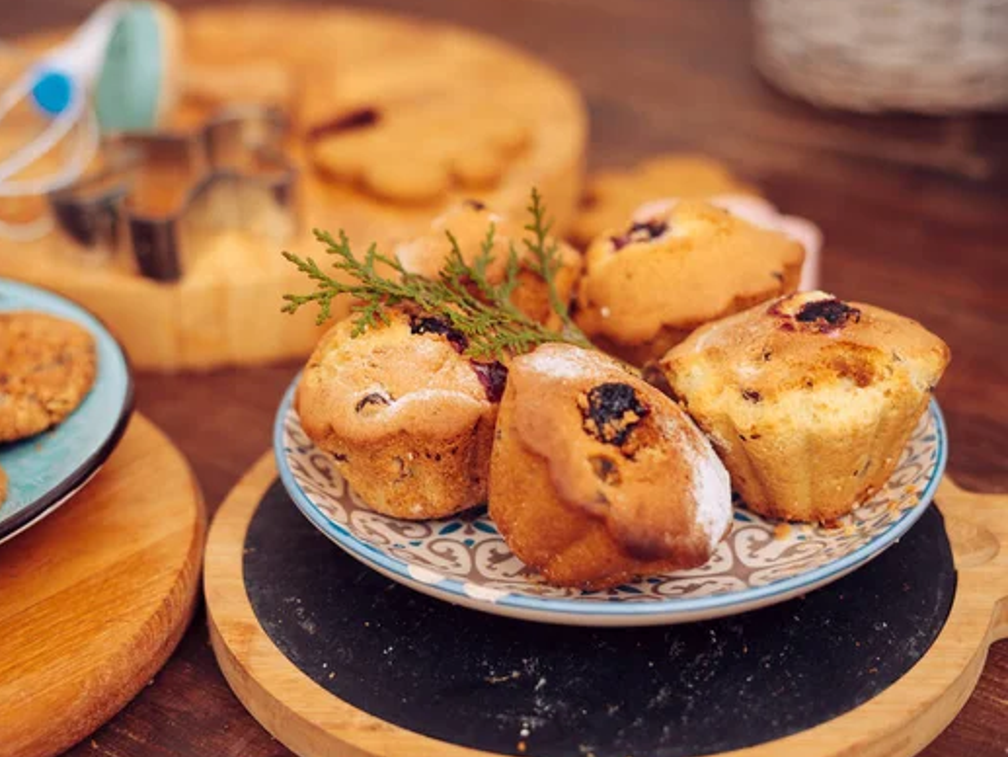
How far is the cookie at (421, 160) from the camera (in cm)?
89.5
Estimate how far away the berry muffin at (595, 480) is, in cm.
61.3
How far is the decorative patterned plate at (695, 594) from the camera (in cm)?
63.9
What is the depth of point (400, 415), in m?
0.649
